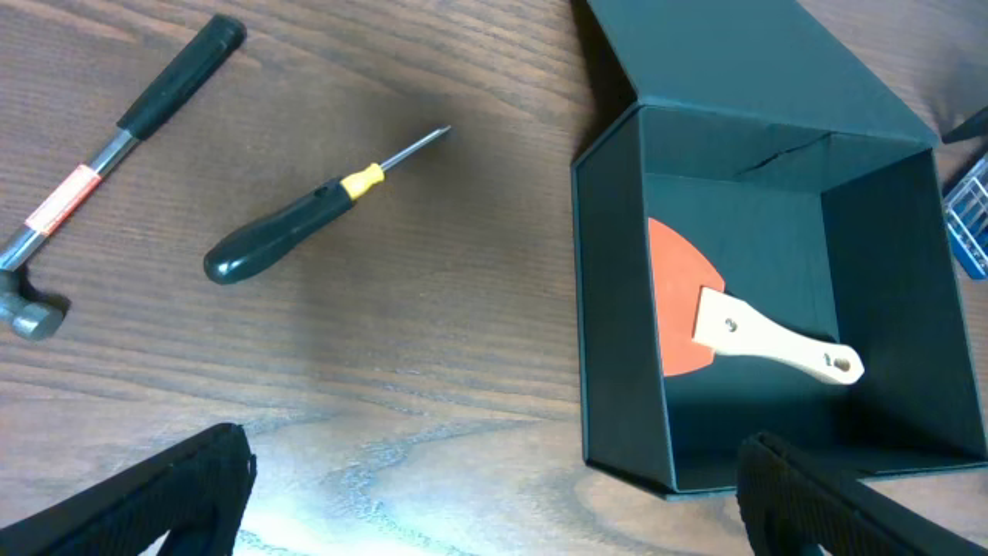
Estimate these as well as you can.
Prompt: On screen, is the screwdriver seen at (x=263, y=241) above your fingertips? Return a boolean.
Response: True.

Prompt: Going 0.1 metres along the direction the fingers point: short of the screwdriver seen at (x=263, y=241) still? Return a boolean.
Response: true

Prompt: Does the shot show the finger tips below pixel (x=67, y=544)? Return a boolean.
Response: False.

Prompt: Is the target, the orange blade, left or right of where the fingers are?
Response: Right, judging by the image.

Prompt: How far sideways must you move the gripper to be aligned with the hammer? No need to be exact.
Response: Best guess: 0.20 metres to the left.

